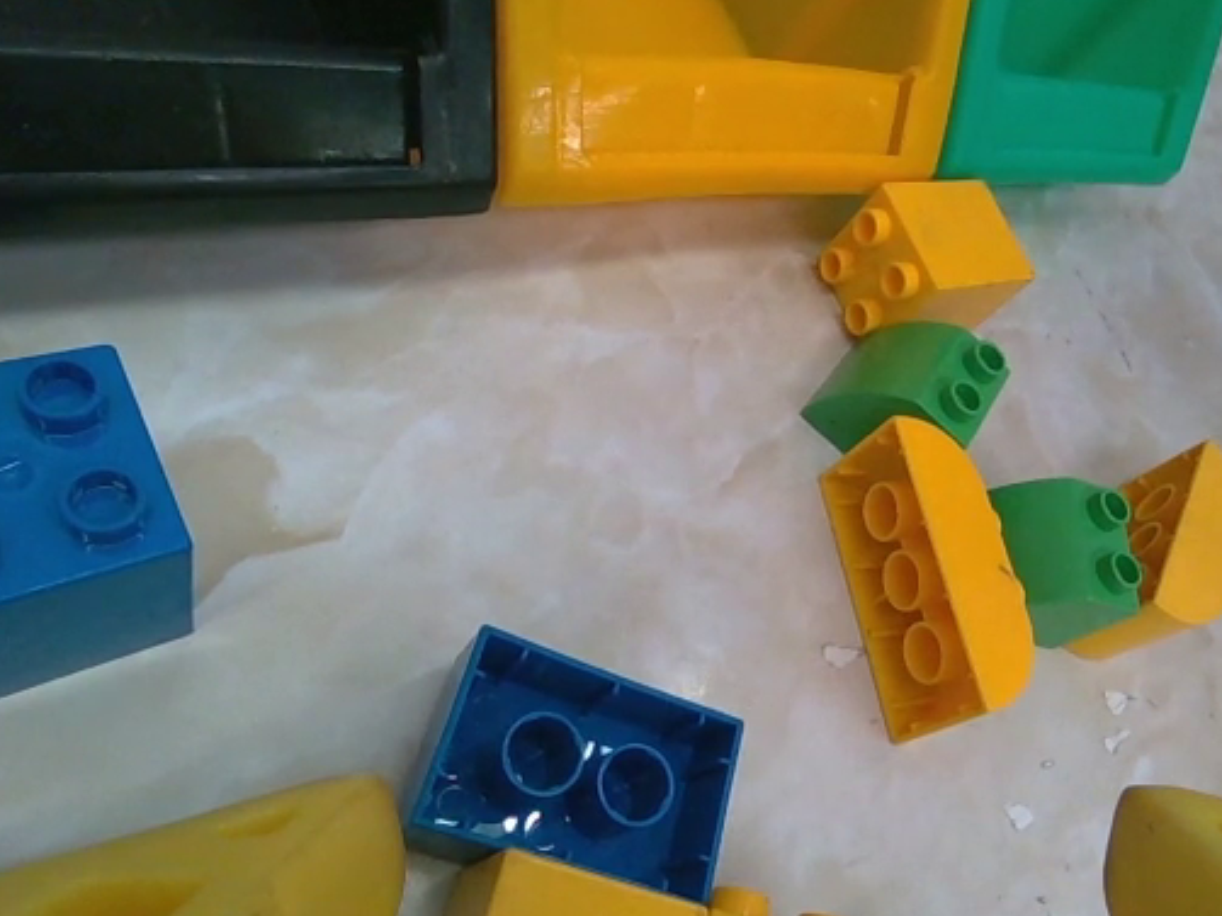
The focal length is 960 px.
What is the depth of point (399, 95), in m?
0.163
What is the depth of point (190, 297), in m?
0.175
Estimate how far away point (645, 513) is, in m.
0.201
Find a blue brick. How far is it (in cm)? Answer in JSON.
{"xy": [86, 528], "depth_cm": 11.4}
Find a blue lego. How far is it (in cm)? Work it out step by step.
Location: (559, 759)
Edge pixels: (431, 730), (723, 828)
Size in the image = √((723 − 431)² + (828 − 730)²) = 308 px
Real size ≈ 4.9 cm
Depth = focal length × real size ÷ size in the image = 960 × 4.9 ÷ 308 = 15.3 cm
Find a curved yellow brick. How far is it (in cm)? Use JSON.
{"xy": [1191, 509], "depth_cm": 23.6}
